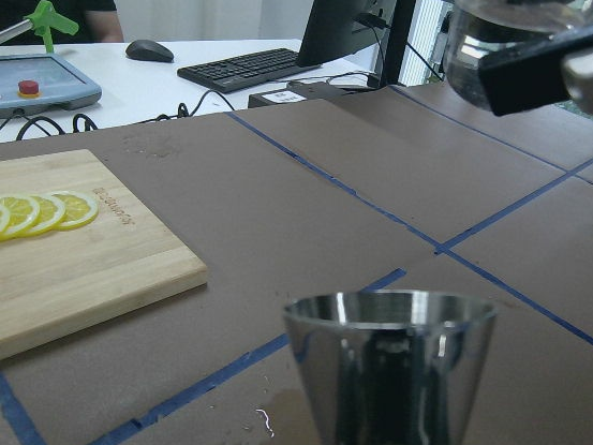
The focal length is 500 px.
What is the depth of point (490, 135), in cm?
90.8
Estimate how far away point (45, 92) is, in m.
0.854
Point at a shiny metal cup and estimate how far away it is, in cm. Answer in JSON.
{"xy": [389, 359], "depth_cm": 9.4}
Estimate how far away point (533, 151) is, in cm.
88.0
